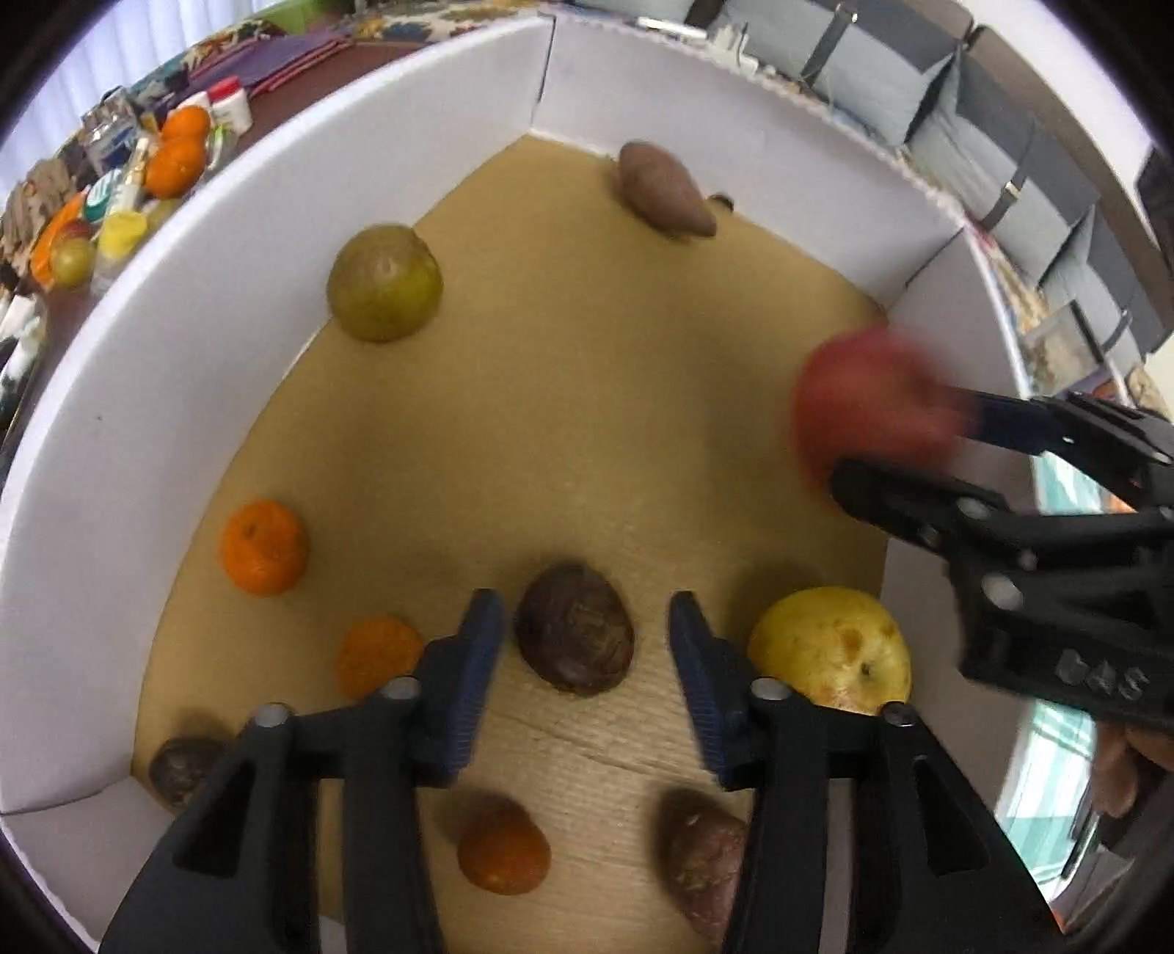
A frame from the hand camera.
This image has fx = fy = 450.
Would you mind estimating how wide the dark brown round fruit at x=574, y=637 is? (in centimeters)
4.0 centimeters
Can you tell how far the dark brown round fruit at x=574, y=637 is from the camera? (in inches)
4.7 inches
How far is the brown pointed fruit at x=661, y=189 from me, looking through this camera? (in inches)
8.2 inches
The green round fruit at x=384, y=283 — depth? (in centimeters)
14.5 centimeters
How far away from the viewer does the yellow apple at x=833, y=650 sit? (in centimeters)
12.1 centimeters
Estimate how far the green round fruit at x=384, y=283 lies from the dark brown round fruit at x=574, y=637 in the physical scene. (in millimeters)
139 millimeters
